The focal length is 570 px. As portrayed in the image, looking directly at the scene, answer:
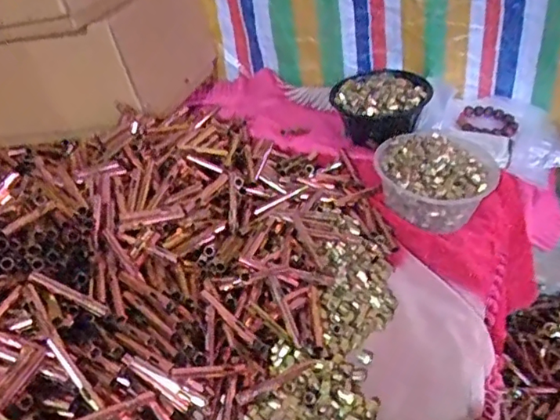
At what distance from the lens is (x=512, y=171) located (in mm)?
884

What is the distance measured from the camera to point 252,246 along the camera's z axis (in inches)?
28.55

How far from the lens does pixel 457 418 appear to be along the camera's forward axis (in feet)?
1.847

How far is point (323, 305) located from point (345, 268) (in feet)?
0.217

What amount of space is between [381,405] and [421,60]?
0.677 meters

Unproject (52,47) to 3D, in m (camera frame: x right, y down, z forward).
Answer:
(-0.365, -0.262, 0.919)

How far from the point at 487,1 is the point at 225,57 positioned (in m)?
0.505

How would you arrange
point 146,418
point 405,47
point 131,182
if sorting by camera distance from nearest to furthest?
point 146,418 < point 131,182 < point 405,47

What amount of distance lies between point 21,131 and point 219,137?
43.6cm

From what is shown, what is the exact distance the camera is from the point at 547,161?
907 mm

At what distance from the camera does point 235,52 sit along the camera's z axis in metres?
1.132

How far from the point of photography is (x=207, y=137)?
2.683ft

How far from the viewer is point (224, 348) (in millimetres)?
612

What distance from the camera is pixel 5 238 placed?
59.4cm

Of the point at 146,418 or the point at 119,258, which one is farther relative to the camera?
the point at 119,258

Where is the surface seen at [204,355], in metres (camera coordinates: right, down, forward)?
(-0.076, 0.147, 0.578)

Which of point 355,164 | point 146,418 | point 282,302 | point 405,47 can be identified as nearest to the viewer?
point 146,418

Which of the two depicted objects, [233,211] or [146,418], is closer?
[146,418]

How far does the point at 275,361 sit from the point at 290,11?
0.671m

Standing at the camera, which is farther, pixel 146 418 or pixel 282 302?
pixel 282 302

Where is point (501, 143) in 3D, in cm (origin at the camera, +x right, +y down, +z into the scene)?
(34.7, -10.5, 88.9)

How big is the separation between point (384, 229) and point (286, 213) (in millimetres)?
136

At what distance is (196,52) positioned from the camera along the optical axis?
3.804ft
